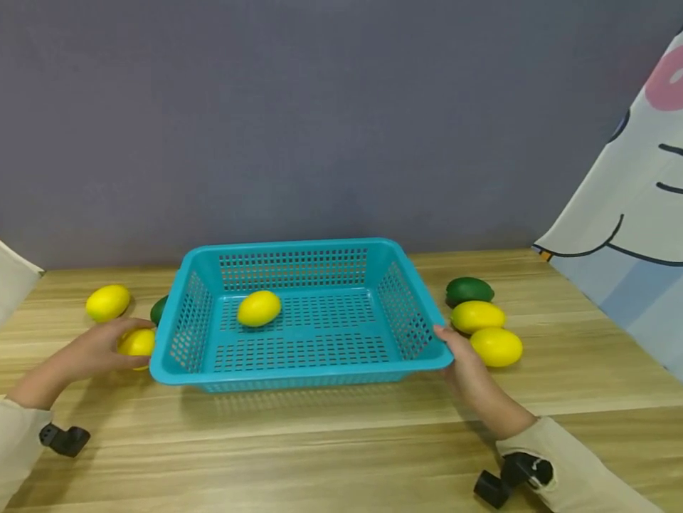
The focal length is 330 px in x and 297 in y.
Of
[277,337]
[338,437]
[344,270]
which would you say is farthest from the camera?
[344,270]

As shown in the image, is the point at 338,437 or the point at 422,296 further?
the point at 422,296

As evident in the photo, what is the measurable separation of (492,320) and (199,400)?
0.44 meters

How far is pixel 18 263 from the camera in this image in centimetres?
52.1

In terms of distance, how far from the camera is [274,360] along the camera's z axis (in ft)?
1.57

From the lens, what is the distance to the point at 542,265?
72.3 centimetres

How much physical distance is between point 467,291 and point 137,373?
519 mm

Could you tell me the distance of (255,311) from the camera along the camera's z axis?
1.624 ft

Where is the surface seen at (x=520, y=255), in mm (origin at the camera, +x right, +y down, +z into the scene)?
(364, -2, 742)

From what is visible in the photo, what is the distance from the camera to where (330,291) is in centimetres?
60.0

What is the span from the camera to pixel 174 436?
0.38 metres

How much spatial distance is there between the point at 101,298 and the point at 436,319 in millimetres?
500

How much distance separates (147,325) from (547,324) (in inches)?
23.64

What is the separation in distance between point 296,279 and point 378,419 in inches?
10.57

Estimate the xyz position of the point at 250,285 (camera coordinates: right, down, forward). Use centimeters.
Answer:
(-15.9, 5.7, 56.8)

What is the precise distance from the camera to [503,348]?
0.48 meters

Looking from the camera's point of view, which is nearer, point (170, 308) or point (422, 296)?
point (170, 308)

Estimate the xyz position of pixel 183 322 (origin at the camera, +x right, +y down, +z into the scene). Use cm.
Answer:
(-21.4, 10.0, 42.7)

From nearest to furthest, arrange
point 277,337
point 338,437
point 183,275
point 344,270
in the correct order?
point 338,437 < point 183,275 < point 277,337 < point 344,270

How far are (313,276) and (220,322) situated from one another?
177 mm

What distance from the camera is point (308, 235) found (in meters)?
2.06

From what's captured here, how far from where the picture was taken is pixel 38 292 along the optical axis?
54.9cm
